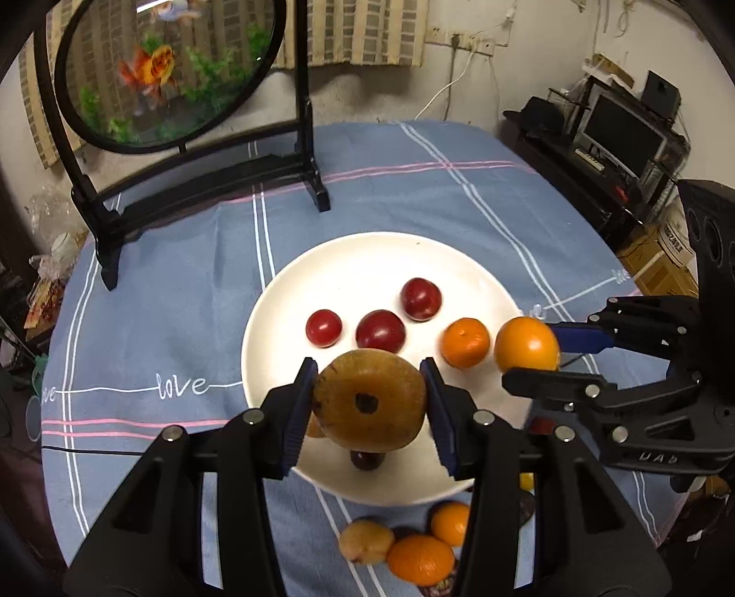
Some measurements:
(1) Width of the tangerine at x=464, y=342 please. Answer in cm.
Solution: Approximately 4.6 cm.
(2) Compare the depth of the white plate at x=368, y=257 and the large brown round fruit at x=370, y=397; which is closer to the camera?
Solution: The large brown round fruit.
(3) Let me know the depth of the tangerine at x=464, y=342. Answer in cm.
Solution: Approximately 22.3 cm.
